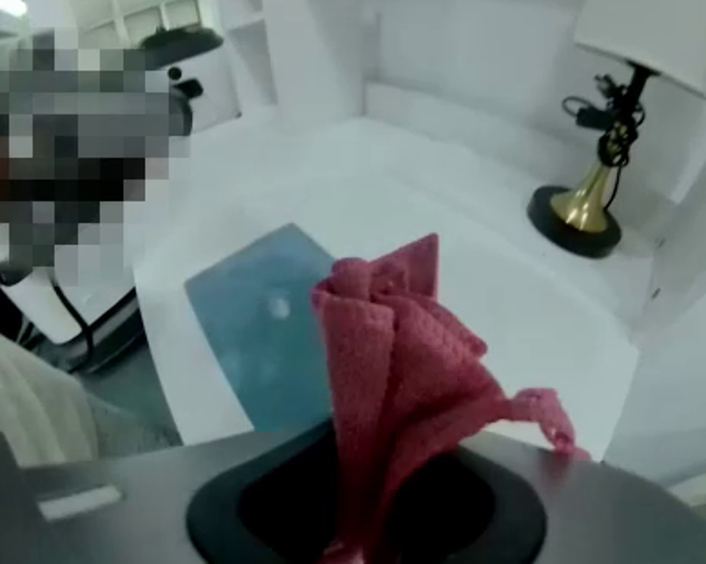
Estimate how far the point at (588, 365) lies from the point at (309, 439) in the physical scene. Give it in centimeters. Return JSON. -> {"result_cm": 26.3}
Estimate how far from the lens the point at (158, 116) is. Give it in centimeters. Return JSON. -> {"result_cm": 11.4}
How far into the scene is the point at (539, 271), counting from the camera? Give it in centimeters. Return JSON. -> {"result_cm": 27.2}
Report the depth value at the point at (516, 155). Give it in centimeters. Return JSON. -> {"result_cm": 40.4}
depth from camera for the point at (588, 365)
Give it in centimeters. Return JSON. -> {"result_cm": 20.0}
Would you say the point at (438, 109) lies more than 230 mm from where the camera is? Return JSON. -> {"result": true}
